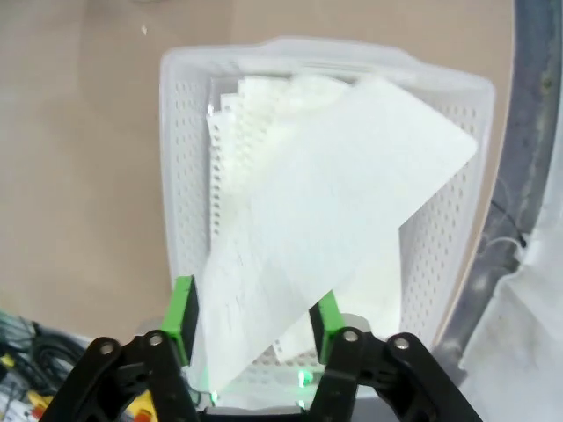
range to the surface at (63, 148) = 257 millimetres
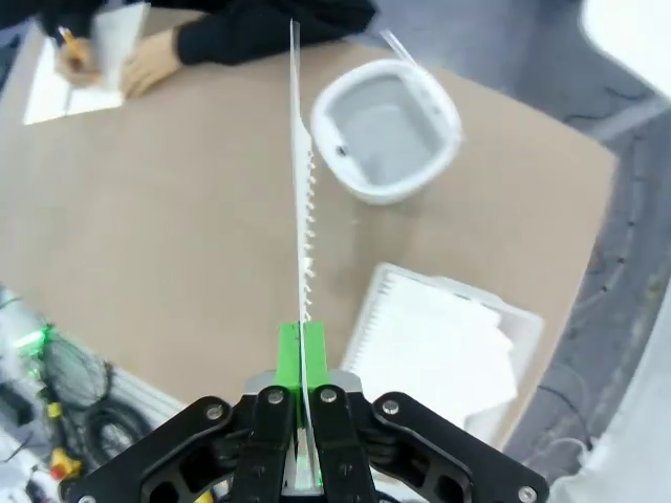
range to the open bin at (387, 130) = 449 millimetres
